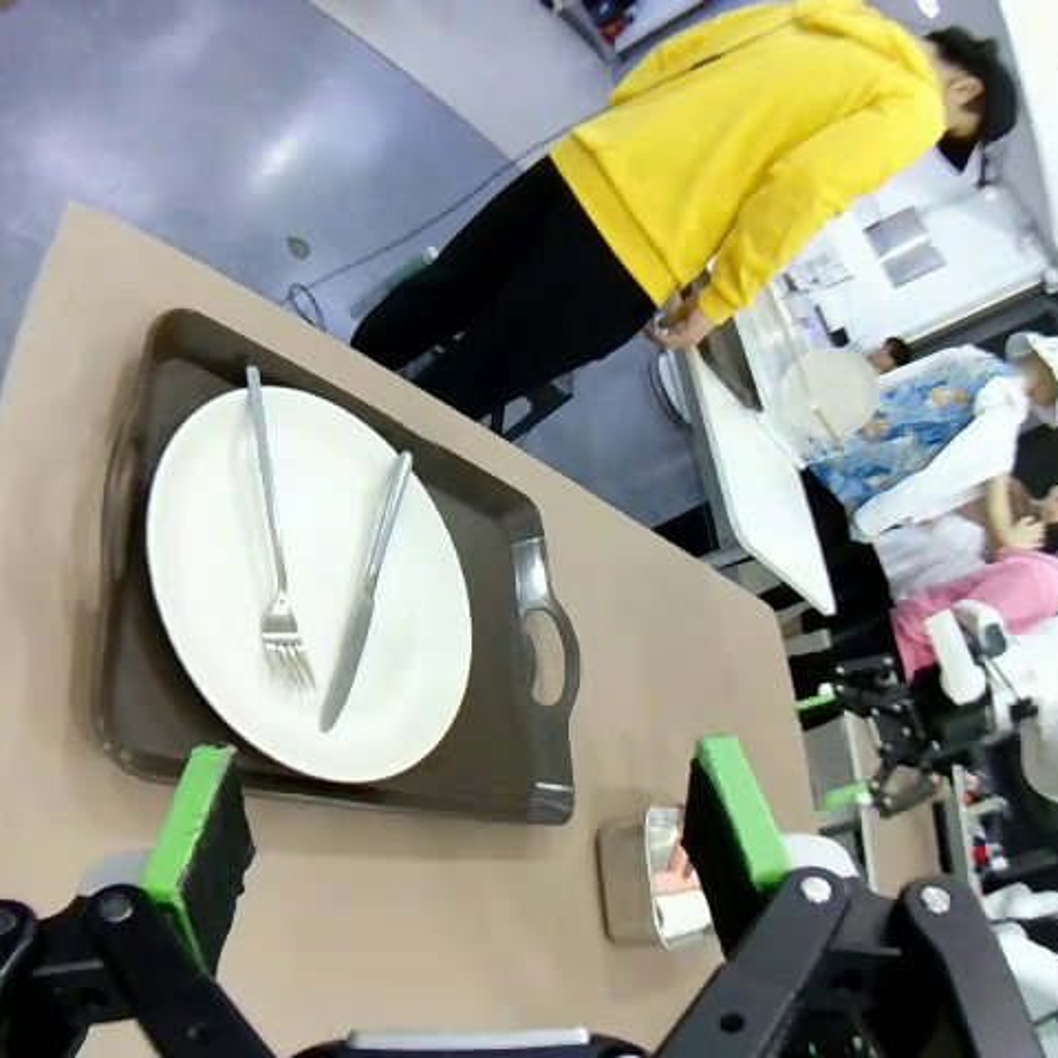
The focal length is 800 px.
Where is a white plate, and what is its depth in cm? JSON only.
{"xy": [208, 545], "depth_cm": 43.4}
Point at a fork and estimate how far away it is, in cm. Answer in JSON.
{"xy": [283, 640], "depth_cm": 45.3}
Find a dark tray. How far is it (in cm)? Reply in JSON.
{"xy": [503, 765], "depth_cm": 58.5}
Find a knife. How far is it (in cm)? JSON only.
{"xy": [360, 618], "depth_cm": 50.7}
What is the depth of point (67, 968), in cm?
8.5
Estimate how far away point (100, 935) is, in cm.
8.7
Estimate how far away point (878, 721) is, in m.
0.613
